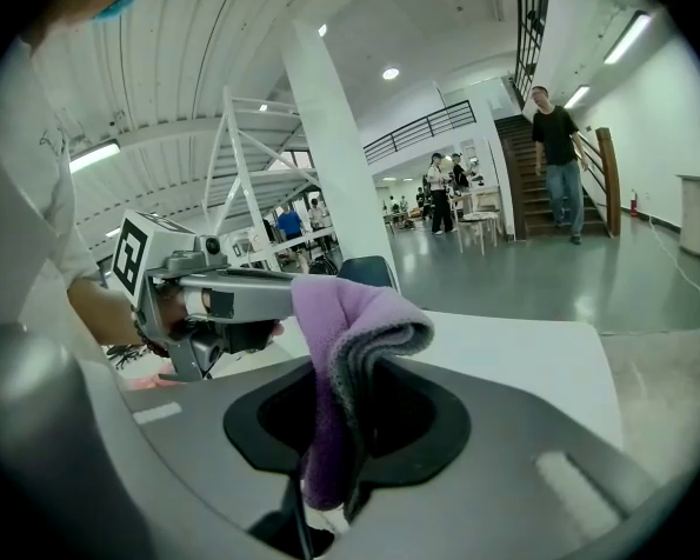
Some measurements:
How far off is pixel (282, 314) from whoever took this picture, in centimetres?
In camera coordinates, pixel (282, 314) has a depth of 13.3 cm.

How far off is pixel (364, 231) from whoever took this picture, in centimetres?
In camera coordinates, pixel (364, 231) has a depth of 103.2 cm.

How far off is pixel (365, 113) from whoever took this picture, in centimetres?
In camera coordinates, pixel (365, 113) has a depth of 480.0 cm.

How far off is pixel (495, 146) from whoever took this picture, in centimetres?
In camera coordinates, pixel (495, 146) has a depth of 154.2 cm.

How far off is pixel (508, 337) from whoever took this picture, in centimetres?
In camera coordinates, pixel (508, 337) has a depth of 36.9 cm.

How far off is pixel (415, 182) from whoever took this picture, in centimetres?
In camera coordinates, pixel (415, 182) has a depth of 529.7 cm.

